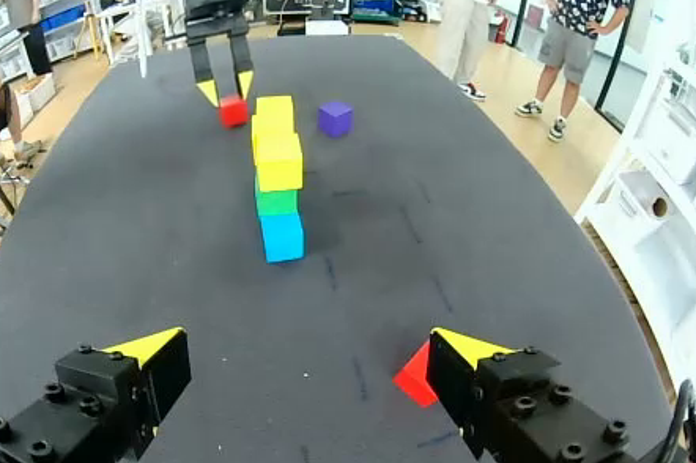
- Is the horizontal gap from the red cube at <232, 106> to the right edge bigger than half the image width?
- yes
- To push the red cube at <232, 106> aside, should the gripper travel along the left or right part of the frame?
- left
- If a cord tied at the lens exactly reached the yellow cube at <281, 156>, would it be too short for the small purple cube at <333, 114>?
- yes
